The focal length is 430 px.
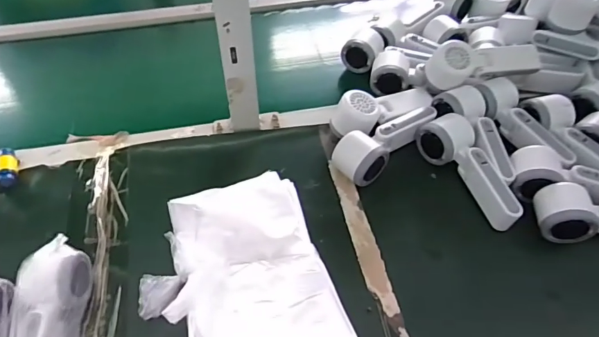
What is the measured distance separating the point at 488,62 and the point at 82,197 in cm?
58.4

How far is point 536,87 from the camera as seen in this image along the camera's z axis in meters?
0.75

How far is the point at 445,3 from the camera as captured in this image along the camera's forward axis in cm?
78.4

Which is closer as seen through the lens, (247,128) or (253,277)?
(253,277)

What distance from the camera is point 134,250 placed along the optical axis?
1.647ft

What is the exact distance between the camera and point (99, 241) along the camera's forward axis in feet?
1.68

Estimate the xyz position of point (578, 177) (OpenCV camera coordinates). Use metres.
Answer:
(0.337, 0.011, 0.539)

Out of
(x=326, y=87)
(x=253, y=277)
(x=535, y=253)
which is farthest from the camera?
(x=326, y=87)

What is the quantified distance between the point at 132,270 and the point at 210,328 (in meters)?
0.14

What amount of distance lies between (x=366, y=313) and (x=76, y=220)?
0.37m

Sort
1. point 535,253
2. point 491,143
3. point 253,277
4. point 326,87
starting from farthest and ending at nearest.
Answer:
point 326,87, point 491,143, point 535,253, point 253,277

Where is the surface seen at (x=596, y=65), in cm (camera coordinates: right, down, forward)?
(44.6, -15.5, 67.2)

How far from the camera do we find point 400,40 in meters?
0.73

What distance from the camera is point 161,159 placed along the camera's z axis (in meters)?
0.58

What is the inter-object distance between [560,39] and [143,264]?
68.0 centimetres

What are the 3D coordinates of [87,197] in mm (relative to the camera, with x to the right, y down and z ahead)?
(-279, 39, 557)

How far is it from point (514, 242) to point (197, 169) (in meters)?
0.41

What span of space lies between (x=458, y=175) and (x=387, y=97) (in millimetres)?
151

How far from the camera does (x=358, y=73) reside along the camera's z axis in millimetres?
725

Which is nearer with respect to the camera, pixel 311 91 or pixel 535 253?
pixel 535 253

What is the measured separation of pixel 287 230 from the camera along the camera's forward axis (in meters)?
0.46

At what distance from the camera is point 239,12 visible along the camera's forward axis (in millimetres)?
488
